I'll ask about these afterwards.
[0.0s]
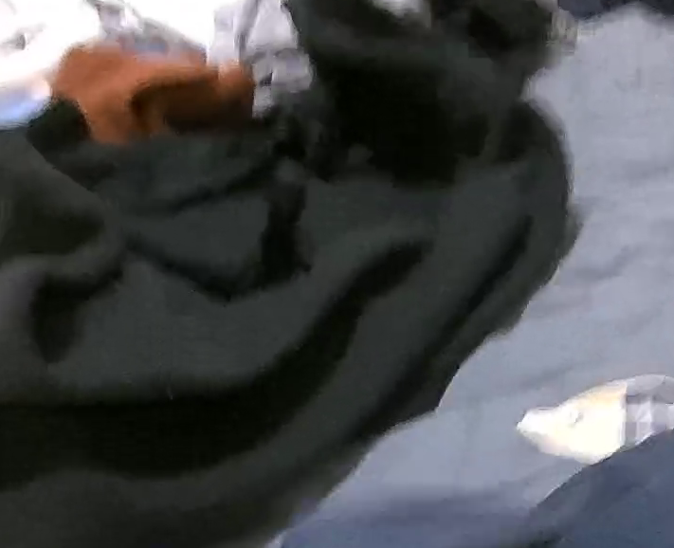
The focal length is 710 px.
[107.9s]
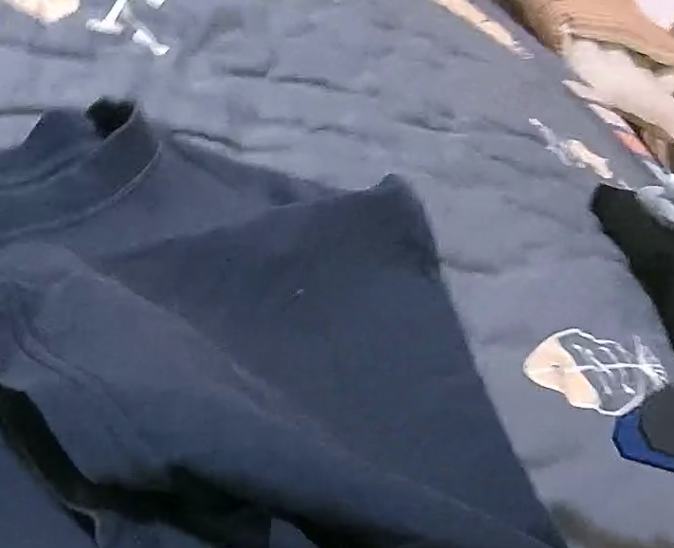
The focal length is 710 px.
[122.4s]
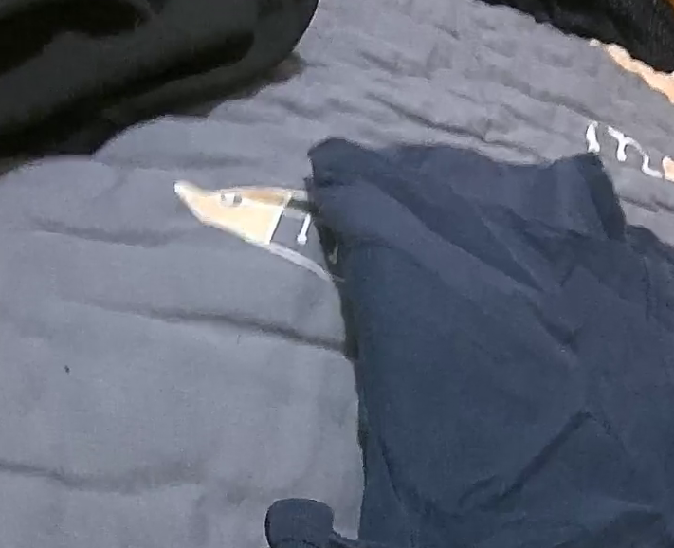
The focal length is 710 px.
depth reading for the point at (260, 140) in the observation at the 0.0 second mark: 47.6 centimeters
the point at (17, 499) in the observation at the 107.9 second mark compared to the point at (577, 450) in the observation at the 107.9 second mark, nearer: the point at (17, 499) in the observation at the 107.9 second mark
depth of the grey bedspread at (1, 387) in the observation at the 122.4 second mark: 19.5 centimeters
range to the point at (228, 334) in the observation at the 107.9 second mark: 22.0 centimeters
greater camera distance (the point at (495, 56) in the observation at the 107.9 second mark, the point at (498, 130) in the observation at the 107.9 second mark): the point at (495, 56) in the observation at the 107.9 second mark
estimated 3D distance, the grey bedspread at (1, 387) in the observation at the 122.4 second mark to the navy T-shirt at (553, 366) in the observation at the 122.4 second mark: 19.6 centimeters
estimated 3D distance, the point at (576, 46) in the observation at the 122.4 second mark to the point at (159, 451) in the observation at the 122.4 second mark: 73.5 centimeters
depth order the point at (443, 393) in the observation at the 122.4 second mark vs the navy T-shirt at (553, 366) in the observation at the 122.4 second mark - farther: the navy T-shirt at (553, 366) in the observation at the 122.4 second mark
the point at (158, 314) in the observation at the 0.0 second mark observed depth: 33.1 centimeters
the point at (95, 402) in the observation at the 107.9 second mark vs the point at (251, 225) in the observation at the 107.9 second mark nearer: the point at (95, 402) in the observation at the 107.9 second mark
